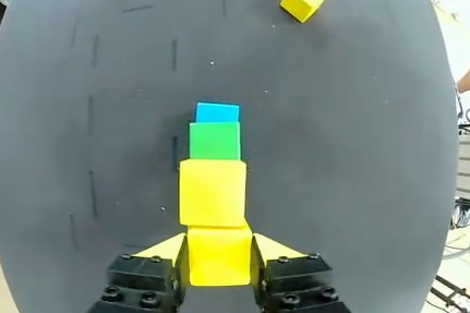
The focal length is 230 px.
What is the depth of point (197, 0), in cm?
19.0
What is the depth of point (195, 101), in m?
0.192
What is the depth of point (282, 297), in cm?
5.7
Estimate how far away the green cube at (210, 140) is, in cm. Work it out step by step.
Actual size ≈ 2.8 cm
Edges: (190, 140), (239, 140)
Apparent size = 239 - 190 = 49 px
Depth = focal length · actual size / apparent size = 230 · 2.8 / 49 = 13.1 cm
